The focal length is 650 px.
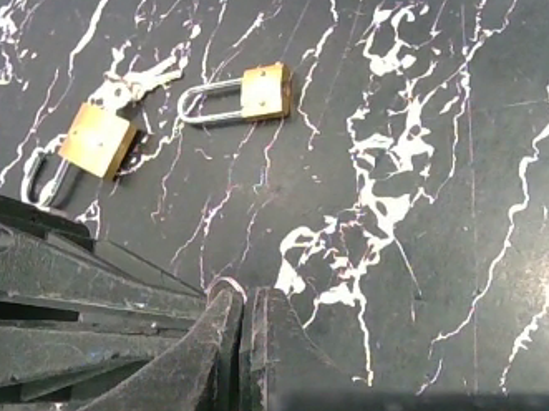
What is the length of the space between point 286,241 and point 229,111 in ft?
0.298

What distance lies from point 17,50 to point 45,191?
12.6 cm

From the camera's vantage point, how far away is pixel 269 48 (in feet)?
1.292

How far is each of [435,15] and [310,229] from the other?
0.132 m

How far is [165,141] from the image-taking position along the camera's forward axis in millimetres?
411

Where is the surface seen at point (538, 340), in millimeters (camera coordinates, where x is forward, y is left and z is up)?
(286, -117, -60)

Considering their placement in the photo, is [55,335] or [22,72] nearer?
[55,335]

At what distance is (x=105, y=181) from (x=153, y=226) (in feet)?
0.173

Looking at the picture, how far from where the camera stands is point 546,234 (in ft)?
0.973

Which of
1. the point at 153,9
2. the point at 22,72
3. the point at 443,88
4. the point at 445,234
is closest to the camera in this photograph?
the point at 445,234

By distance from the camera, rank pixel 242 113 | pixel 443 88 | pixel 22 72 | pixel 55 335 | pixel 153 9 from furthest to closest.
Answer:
pixel 22 72 > pixel 153 9 > pixel 242 113 > pixel 443 88 > pixel 55 335

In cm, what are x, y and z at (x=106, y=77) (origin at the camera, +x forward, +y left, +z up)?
(44.6, 11.3, 8.7)

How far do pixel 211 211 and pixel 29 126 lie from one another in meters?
0.175

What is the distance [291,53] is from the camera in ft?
1.267

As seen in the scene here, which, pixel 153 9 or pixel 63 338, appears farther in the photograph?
pixel 153 9

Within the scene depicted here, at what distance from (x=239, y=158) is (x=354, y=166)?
7.1cm

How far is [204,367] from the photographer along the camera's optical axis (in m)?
0.093

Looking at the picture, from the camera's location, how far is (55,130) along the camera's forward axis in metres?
0.457

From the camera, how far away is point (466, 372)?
0.972 feet

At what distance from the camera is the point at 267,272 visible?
0.355 metres

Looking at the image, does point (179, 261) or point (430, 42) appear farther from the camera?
point (179, 261)

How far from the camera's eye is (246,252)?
1.195 feet

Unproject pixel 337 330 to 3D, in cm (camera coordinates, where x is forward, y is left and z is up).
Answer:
(32.8, -3.2, -6.3)
